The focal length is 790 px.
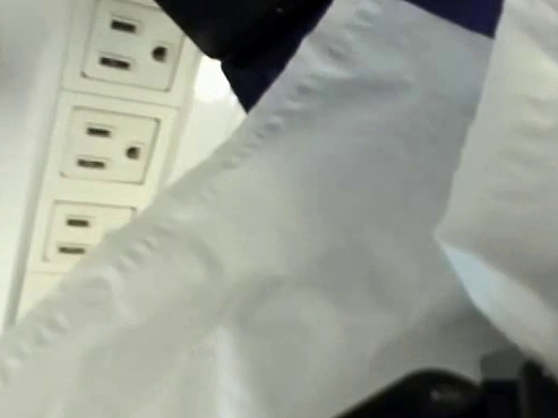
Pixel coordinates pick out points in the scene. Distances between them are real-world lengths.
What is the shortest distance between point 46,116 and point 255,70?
2.66 inches

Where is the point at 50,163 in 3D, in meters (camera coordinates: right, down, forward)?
(-0.073, -0.015, 0.275)

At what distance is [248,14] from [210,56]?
0.058ft

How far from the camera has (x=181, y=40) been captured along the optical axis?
0.260 metres

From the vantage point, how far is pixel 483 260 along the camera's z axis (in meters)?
0.139

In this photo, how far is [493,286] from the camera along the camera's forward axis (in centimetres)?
13.7

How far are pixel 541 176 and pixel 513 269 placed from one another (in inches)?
0.80

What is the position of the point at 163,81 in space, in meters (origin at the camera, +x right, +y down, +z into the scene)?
(-0.036, -0.041, 0.267)

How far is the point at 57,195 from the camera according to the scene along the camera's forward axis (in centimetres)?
28.3

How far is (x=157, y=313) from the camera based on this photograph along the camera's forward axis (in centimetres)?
20.2

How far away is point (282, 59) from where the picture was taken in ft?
0.823

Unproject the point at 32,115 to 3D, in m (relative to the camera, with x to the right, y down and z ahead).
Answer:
(-0.075, -0.029, 0.264)

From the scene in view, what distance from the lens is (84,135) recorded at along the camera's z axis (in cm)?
27.2

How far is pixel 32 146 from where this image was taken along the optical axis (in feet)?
0.886

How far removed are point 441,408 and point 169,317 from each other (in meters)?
0.102

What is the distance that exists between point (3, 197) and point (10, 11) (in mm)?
65

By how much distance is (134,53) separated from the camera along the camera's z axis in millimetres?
258
